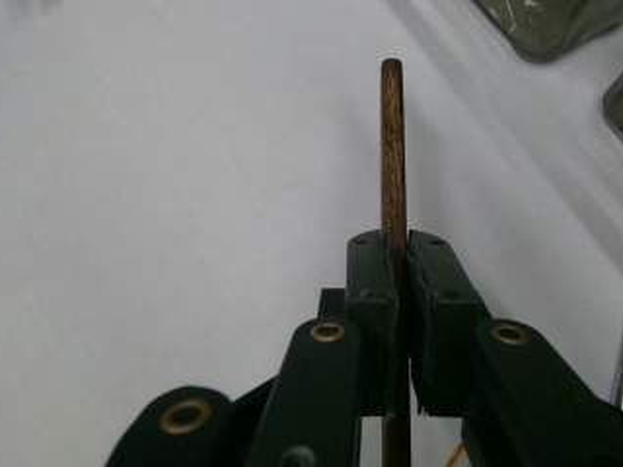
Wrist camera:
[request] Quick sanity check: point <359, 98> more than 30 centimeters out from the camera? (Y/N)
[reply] N.
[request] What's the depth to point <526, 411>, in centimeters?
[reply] About 5.0 centimeters.
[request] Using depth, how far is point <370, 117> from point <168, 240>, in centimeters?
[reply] About 8.2 centimeters.
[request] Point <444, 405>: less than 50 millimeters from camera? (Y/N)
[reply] N.
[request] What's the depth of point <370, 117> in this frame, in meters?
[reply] About 0.152 meters.
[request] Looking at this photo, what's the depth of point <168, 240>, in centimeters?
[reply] About 14.6 centimeters.
